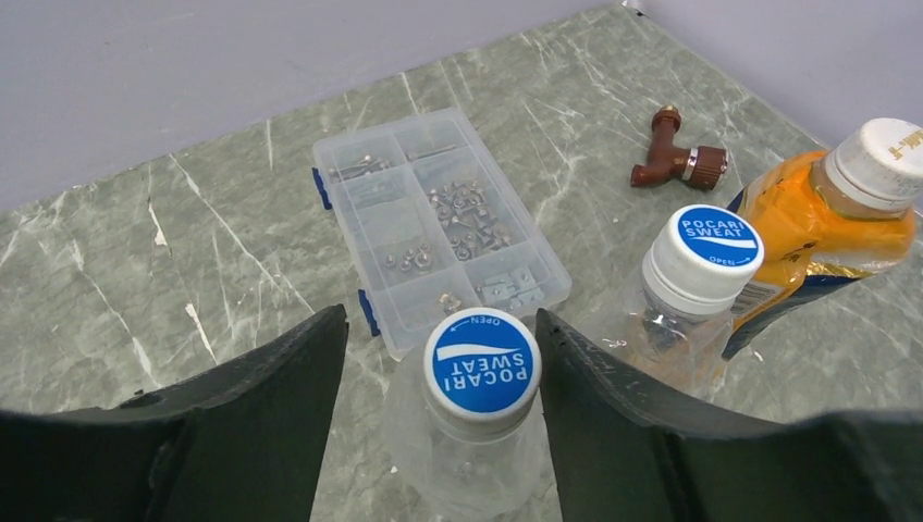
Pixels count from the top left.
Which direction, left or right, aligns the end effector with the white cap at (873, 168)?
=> right
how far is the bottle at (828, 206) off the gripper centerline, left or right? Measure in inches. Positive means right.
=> 5.8
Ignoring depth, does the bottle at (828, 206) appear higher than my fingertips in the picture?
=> yes
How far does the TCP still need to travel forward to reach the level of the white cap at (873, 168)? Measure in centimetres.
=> 5.0
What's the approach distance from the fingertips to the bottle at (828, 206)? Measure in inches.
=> 2.0
